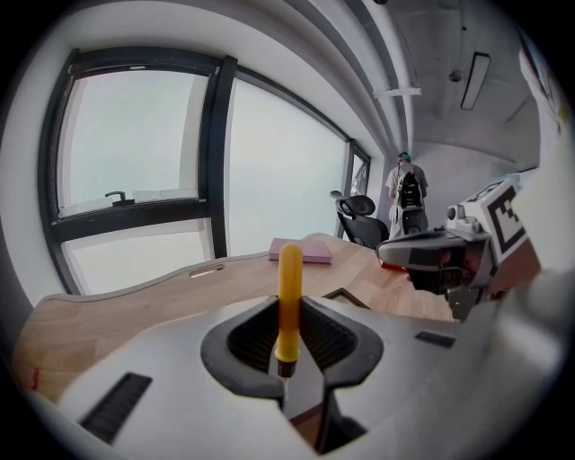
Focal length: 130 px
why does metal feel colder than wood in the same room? metal conducts heat away from your skin faster than wood does.
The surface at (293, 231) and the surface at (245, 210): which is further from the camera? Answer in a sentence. Comparing the surface at (245, 210) and the surface at (293, 231), the more distant object is the surface at (293, 231).
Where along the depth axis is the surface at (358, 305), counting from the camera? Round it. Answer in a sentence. The estimated depth of the surface at (358, 305) from the camera is 0.19 m.
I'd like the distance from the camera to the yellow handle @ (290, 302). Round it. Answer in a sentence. The camera depth at the yellow handle @ (290, 302) is 0.10 m.
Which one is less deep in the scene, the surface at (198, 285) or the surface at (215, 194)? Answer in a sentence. Comparing the surface at (198, 285) and the surface at (215, 194), the smaller distance from the camera belongs to the surface at (198, 285).
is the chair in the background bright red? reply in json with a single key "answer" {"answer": "no"}
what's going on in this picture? a gripper with black fingers is holding a yellow-handled tool above a wooden desk by some frosted windows, with another robot gripper, a black chair and a person in the background.
